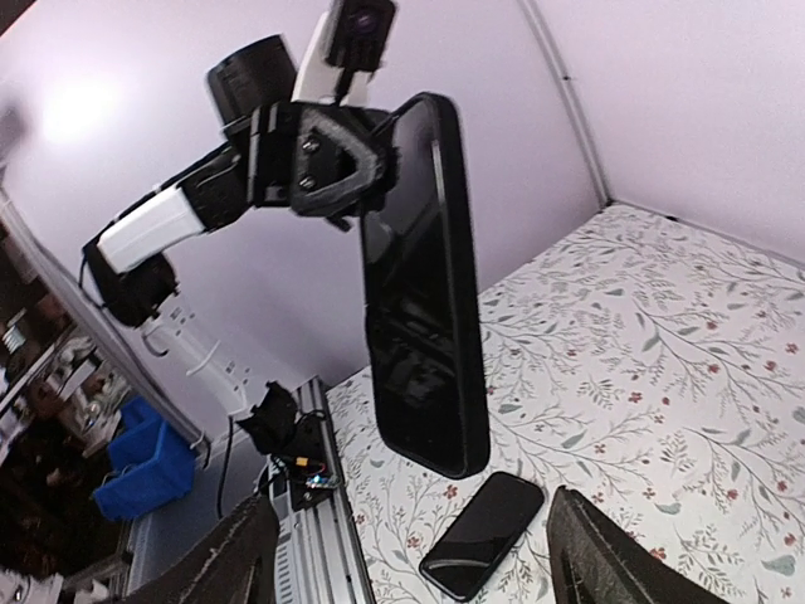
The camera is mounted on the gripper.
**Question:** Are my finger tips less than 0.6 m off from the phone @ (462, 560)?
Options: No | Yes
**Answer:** Yes

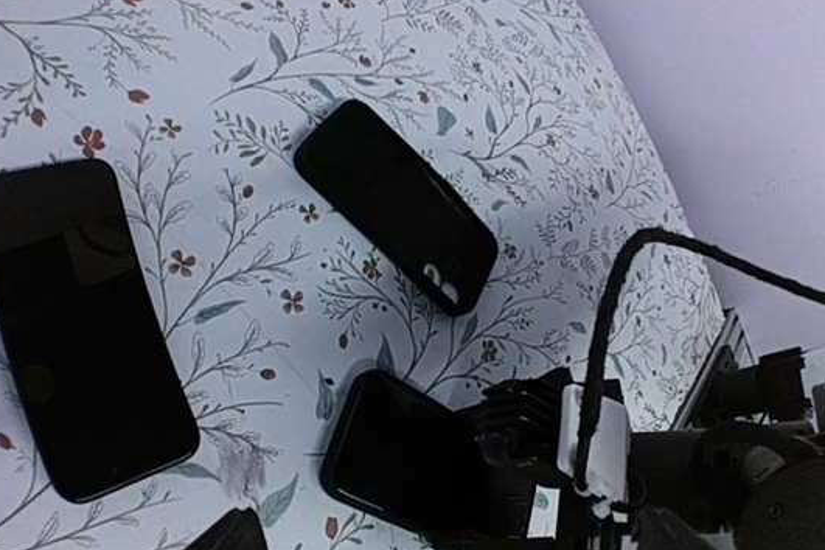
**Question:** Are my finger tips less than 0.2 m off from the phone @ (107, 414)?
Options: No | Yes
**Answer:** Yes

